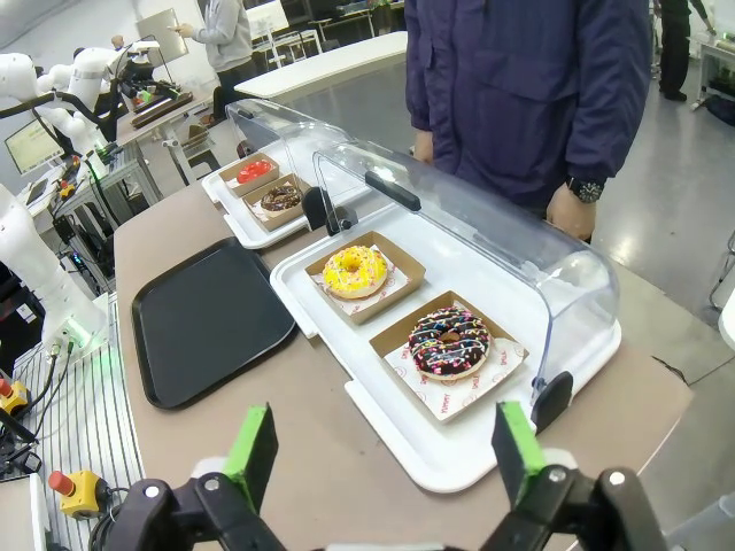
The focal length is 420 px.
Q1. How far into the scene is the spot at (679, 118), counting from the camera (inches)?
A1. 94.5 inches

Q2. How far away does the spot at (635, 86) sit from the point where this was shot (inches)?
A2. 18.6 inches

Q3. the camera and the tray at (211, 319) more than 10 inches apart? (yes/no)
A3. yes

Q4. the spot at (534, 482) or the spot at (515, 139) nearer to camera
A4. the spot at (534, 482)

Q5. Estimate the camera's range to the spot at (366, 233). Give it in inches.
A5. 25.8 inches

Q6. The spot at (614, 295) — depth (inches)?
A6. 13.9 inches

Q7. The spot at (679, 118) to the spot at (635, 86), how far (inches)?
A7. 117.3 inches

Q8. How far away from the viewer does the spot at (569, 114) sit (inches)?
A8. 22.8 inches

